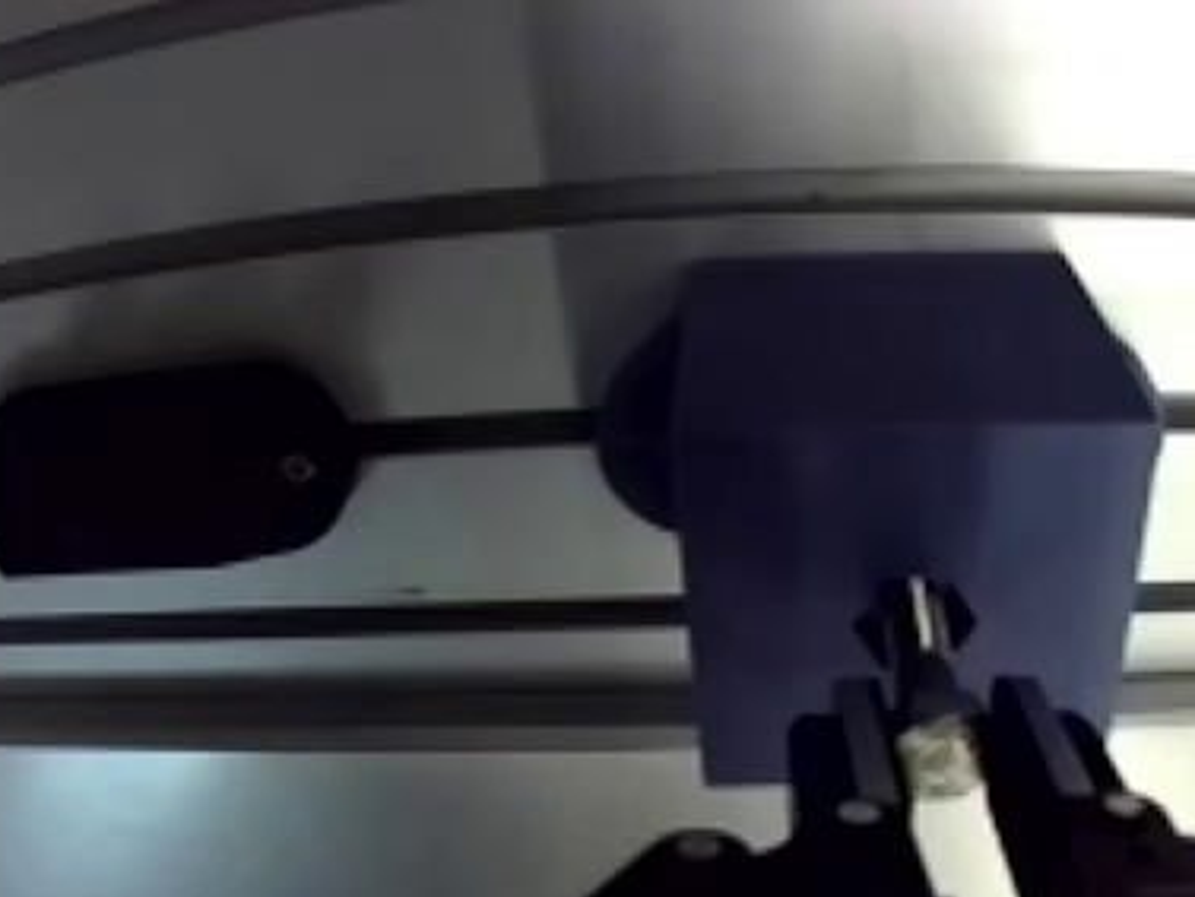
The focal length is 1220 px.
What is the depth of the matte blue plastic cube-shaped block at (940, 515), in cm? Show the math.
True size ≈ 7.3 cm
Endpoints: (677, 521), (1143, 512)
Size in pixels = √((1143 − 677)² + (521 − 512)²) = 466 px
Distance from the camera = focal length × true size ÷ size in pixels = 1220 × 7.3 ÷ 466 = 19.1 cm
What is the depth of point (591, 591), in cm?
28.4
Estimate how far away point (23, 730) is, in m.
0.309
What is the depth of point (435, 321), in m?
0.244
